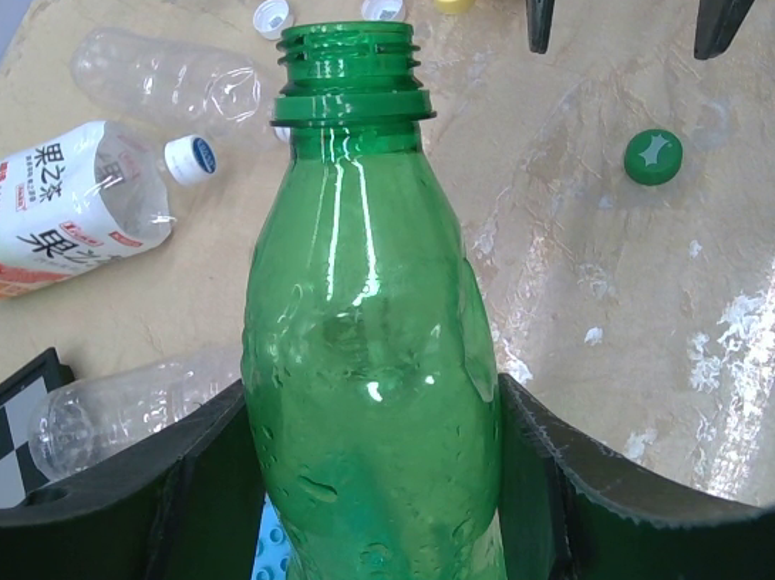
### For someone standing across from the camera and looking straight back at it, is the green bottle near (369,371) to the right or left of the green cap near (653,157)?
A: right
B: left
A

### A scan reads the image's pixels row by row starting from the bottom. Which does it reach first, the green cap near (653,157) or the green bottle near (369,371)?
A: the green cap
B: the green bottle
B

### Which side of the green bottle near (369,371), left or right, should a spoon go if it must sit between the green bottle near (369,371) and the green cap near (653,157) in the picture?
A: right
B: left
A

